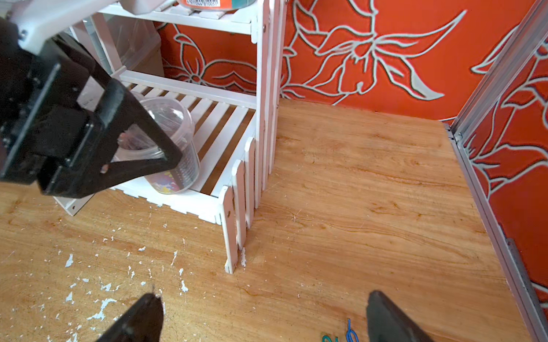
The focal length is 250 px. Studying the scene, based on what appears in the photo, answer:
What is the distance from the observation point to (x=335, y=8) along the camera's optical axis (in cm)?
51.7

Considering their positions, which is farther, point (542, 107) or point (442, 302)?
point (542, 107)

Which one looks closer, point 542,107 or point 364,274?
point 364,274

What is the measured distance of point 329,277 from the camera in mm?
357

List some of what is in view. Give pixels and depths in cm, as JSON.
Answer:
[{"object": "counter", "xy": [355, 180], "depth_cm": 47.6}]

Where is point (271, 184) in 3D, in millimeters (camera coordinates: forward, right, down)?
(457, -6, 23)

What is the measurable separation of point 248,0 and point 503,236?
565mm

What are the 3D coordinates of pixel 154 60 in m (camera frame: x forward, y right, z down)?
(0.602, -0.304, -0.262)

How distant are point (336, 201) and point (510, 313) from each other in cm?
25.5

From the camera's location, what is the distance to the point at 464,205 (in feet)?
1.48

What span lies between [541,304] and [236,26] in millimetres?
561

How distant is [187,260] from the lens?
35.7 cm

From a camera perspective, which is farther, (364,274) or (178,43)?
(178,43)

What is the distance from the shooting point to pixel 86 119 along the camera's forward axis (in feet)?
0.46

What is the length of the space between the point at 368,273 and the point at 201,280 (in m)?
0.24

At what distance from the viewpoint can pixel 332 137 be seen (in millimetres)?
553

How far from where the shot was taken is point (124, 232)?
37.8 cm

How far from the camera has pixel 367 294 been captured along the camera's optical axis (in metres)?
0.35
